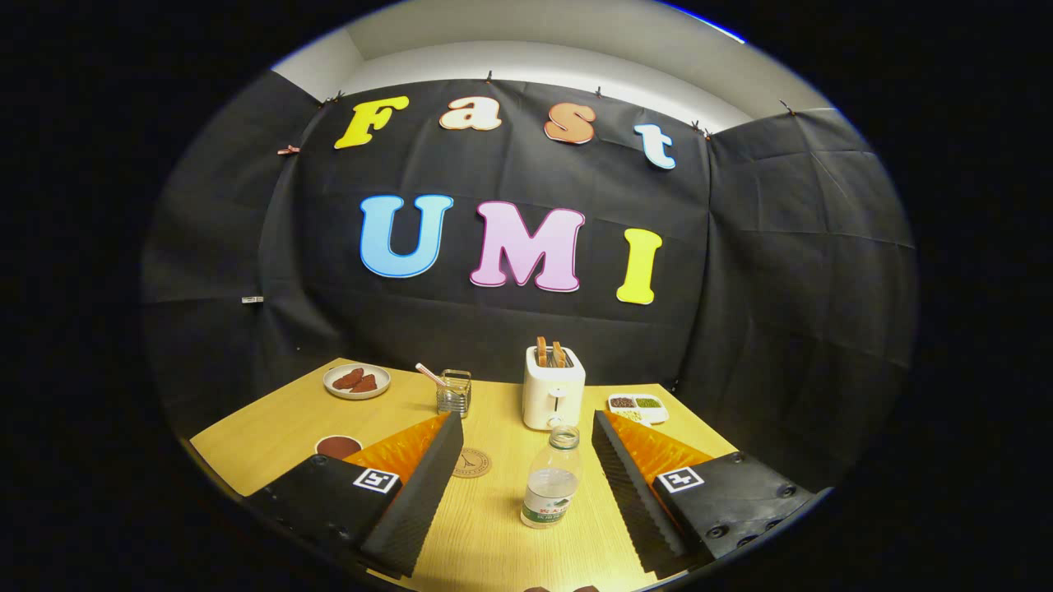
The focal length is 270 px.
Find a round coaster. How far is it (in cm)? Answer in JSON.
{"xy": [473, 461], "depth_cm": 38.9}
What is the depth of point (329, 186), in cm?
67.0
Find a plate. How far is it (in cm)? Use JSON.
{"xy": [334, 375], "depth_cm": 57.4}
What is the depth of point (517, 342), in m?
0.806
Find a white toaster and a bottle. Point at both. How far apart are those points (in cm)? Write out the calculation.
White toaster: pixel (554, 385), depth ≈ 49.7 cm
Bottle: pixel (554, 479), depth ≈ 21.5 cm
Difference in the image plane ≈ 3.2 cm
Depth difference = 49.7 − 21.5 = 28.2 cm
Total distance = √(difference in the image plane² + depth difference²) = √(3.2² + 28.2²) = 28.4 cm
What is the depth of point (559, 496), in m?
0.211
